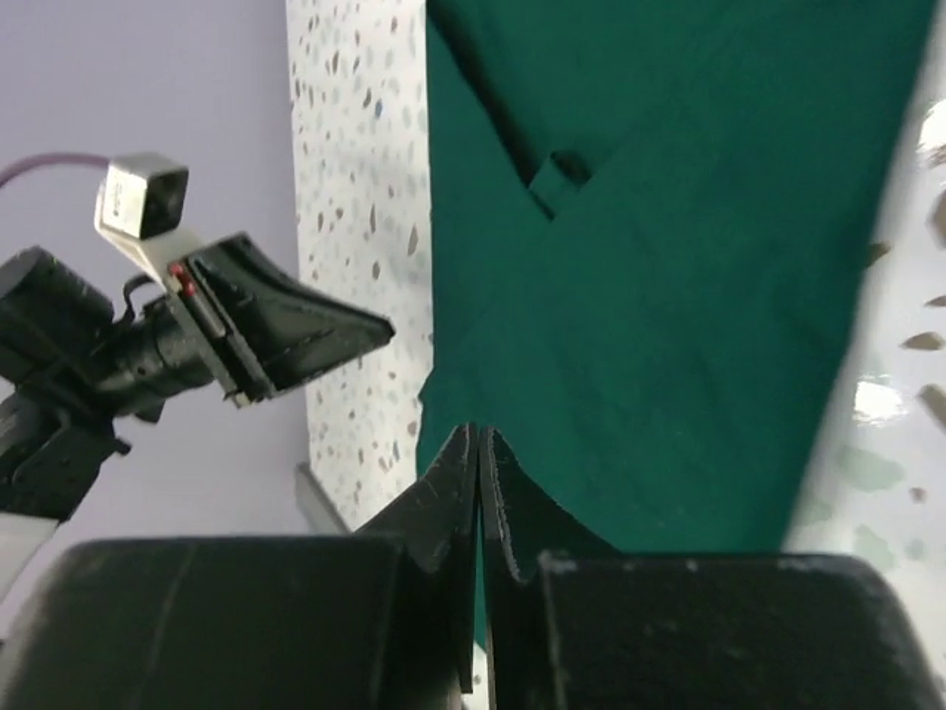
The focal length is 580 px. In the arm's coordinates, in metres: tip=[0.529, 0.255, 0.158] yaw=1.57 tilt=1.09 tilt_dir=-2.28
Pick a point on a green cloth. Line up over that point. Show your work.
Green cloth: pixel (645, 309)
Going straight down, the gripper lands at: (772, 359)
Gap right in the picture ≈ -0.062 m
Gap up in the picture ≈ 0.010 m
Picture right, in the arm's axes = (cos(yaw), sin(yaw)) = (cos(1.57), sin(1.57)) = (0.001, 1.000)
Picture up, in the arm's axes = (-sin(yaw), cos(yaw)) = (-1.000, 0.001)
Move = gap right × picture right + gap up × picture up = -0.062 × (0.001, 1.000) + 0.010 × (-1.000, 0.001) = (-0.010, -0.062) m
Target = tip + move = (0.529, 0.255) + (-0.010, -0.062) = (0.519, 0.193) m
Distance to move = √((-0.010)² + (-0.062)²) = 0.063 m
Already lined up (within 0.02 m)? 0.063 ≥ 0.02, so no
